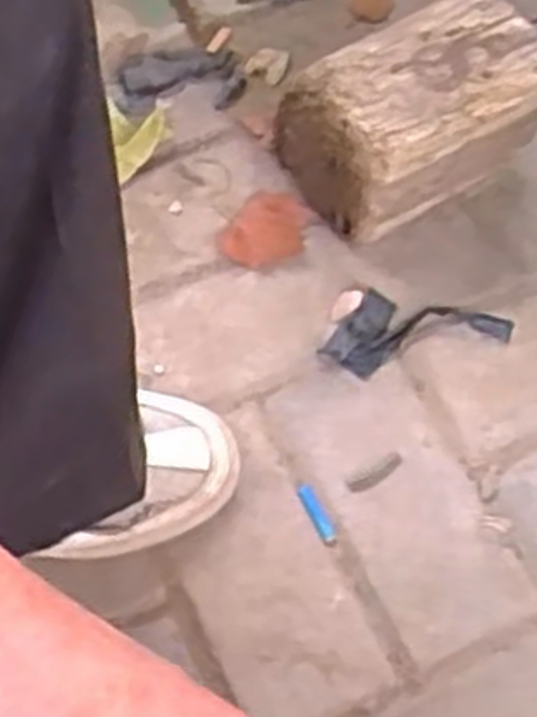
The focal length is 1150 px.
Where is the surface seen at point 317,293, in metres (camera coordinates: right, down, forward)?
(0.033, -0.045, 0.796)

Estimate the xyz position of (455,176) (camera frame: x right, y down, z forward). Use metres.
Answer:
(0.124, -0.122, 0.777)

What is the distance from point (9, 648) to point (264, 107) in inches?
28.51

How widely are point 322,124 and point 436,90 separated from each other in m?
0.073

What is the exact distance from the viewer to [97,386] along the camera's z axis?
1.817ft

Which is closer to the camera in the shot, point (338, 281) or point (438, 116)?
point (438, 116)

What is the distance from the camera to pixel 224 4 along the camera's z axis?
3.028 feet

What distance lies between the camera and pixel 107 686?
19.4 centimetres

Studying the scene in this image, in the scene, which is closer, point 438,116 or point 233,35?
point 438,116

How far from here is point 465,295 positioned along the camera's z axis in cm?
80.6

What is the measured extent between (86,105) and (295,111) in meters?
0.380

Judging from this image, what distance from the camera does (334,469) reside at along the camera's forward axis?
73.8cm

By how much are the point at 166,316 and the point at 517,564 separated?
0.907ft

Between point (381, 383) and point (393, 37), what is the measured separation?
22.5 centimetres

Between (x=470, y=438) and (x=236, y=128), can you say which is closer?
(x=470, y=438)

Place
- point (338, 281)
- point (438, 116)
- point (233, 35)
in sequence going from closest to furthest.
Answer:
point (438, 116) → point (338, 281) → point (233, 35)

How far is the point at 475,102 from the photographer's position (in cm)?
72.1

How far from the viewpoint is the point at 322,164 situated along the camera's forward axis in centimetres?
75.9

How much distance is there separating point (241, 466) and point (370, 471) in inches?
3.22

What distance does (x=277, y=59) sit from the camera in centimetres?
89.2

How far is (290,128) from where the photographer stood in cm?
77.8

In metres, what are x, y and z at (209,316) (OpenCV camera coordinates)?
(-0.041, -0.029, 0.785)

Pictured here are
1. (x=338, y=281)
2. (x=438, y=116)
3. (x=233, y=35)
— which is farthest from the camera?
(x=233, y=35)
